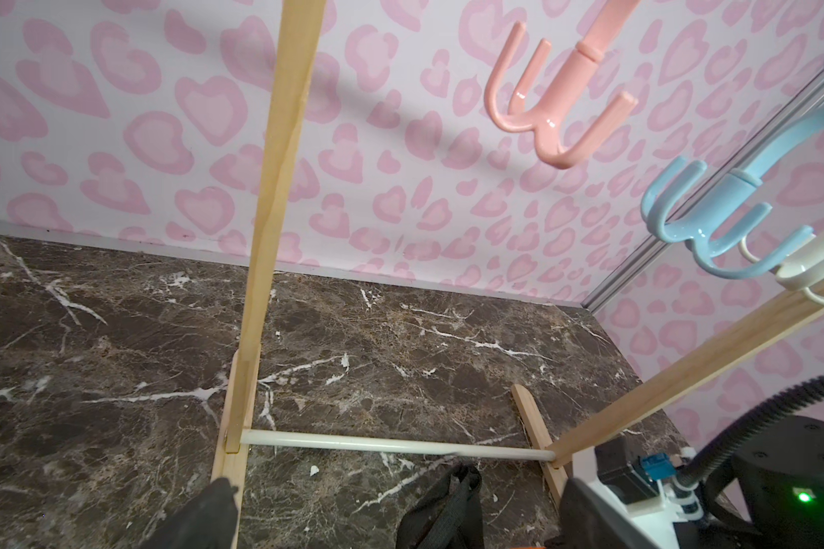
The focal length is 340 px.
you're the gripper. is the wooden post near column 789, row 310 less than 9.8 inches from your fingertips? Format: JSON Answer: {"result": false}
